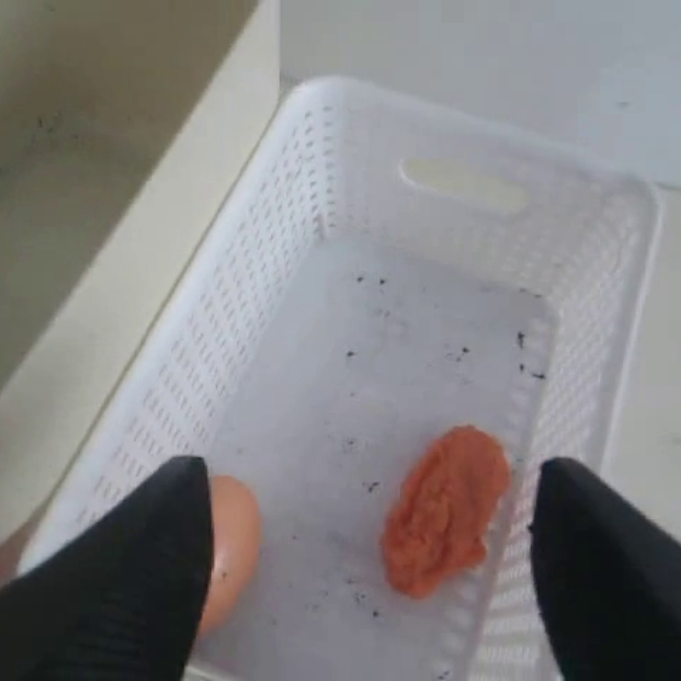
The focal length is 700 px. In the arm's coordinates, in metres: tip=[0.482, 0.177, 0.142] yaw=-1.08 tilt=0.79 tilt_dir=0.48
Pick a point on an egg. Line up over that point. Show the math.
Egg: pixel (229, 545)
Spot straight below the gripper: (358, 581)
Offset right in the picture ≈ -0.044 m
Offset up in the picture ≈ 0.009 m
Picture right, in the arm's axes = (cos(yaw), sin(yaw)) = (cos(-1.08), sin(-1.08)) = (0.471, -0.882)
Picture up, in the arm's axes = (-sin(yaw), cos(yaw)) = (0.882, 0.471)
Move = offset right × picture right + offset up × picture up = -0.044 × (0.471, -0.882) + 0.009 × (0.882, 0.471) = (-0.013, 0.043) m
Target = tip + move = (0.482, 0.177) + (-0.013, 0.043) = (0.469, 0.220) m
Distance to move = √((-0.013)² + 0.043²) = 0.045 m
Lined up before moving (within 0.02 m)? 0.045 ≥ 0.02, so no
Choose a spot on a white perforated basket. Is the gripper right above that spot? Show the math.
White perforated basket: pixel (599, 284)
Spot straight below the gripper: (358, 581)
Offset right in the picture ≈ 0.094 m
Offset up in the picture ≈ 0.110 m
Picture right, in the arm's axes = (cos(yaw), sin(yaw)) = (cos(-1.08), sin(-1.08)) = (0.471, -0.882)
Picture up, in the arm's axes = (-sin(yaw), cos(yaw)) = (0.882, 0.471)
Move = offset right × picture right + offset up × picture up = 0.094 × (0.471, -0.882) + 0.110 × (0.882, 0.471) = (0.141, -0.031) m
Target = tip + move = (0.482, 0.177) + (0.141, -0.031) = (0.623, 0.146) m
Distance to move = √(0.141² + (-0.031)²) = 0.144 m
Lined up (within 0.02 m)? 0.144 ≥ 0.02, so no
